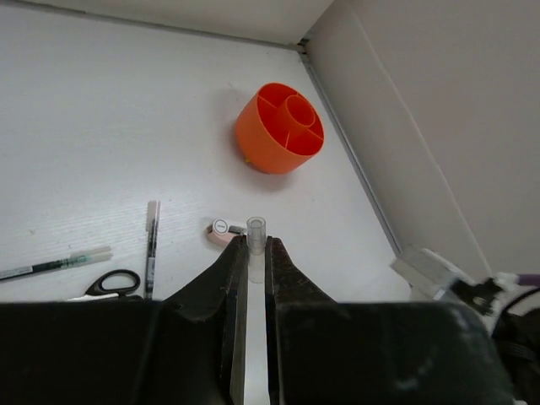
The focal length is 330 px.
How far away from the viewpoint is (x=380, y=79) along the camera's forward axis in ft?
2.560

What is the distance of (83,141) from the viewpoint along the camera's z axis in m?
0.448

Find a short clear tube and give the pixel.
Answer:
[256,226]

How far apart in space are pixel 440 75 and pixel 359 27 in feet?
0.789

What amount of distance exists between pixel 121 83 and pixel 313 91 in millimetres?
467

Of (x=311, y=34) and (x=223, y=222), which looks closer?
(x=223, y=222)

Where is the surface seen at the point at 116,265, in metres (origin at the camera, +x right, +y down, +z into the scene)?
(-0.197, 0.073, 0.413)

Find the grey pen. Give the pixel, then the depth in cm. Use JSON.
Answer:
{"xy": [152, 246], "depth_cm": 44.3}

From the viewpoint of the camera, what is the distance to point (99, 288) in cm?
38.8

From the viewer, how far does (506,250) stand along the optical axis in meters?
0.662

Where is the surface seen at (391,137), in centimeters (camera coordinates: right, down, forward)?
(28.7, -16.7, 79.1)

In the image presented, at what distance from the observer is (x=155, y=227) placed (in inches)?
17.97

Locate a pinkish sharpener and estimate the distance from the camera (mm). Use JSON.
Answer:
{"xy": [220, 229], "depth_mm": 491}

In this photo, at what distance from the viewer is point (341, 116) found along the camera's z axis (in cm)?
87.9

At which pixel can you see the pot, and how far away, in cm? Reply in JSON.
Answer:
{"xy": [253, 143], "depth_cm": 55.6}

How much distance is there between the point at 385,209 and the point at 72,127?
697mm

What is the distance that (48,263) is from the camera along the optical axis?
0.369 meters

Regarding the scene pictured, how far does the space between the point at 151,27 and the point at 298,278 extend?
653 millimetres

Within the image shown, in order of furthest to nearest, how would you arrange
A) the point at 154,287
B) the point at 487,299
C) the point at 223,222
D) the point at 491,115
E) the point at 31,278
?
the point at 491,115
the point at 223,222
the point at 154,287
the point at 31,278
the point at 487,299

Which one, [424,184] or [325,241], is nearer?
[325,241]

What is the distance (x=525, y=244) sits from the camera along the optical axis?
2.089ft
